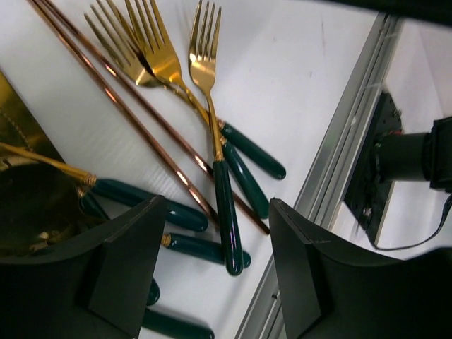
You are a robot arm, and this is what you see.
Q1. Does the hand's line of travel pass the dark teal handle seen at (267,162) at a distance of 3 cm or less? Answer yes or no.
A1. No

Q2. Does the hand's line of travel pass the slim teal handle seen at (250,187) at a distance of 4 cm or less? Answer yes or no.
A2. No

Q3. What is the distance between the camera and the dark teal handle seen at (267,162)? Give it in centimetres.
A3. 23.6 cm

